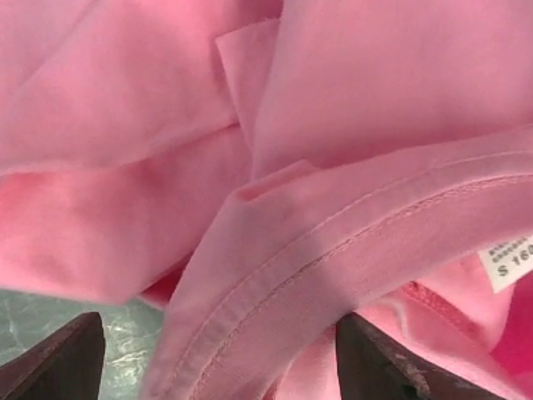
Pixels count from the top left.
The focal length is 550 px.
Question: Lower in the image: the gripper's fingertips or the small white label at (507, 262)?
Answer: the gripper's fingertips

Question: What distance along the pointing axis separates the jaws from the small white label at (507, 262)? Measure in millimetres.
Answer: ~10 millimetres

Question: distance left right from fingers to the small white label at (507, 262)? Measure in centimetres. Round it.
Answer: right 8 centimetres

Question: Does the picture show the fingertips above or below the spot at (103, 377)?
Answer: above

